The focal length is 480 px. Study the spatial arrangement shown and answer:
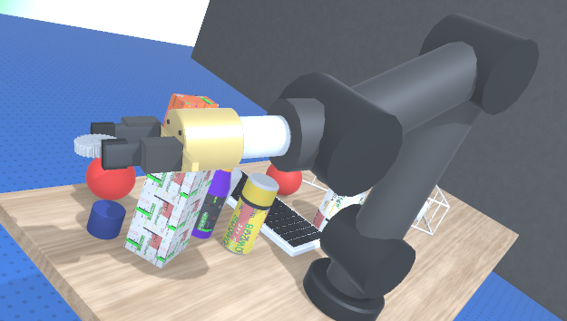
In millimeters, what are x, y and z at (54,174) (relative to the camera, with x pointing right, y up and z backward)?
(-1215, -75, -2513)

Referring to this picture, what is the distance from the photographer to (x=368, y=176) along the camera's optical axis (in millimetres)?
533

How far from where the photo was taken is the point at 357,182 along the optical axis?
0.528m

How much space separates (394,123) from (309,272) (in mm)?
352

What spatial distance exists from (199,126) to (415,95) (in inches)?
10.40

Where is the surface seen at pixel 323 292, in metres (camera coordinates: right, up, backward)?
(0.061, -0.204, -0.736)

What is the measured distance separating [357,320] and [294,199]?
0.397 m

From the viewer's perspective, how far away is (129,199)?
0.813 meters

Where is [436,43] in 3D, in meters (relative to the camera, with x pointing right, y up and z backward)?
(0.206, 0.156, -0.655)

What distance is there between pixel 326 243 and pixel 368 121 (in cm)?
33.0

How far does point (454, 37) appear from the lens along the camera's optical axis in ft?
2.103

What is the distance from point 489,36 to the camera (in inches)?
24.28

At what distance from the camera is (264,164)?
121.1 centimetres

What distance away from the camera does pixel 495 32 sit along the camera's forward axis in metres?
0.622

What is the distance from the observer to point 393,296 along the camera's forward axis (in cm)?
87.4

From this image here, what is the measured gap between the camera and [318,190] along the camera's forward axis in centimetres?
119.8

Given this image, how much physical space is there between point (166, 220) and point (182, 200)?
42 mm

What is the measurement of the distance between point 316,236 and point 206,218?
249 millimetres
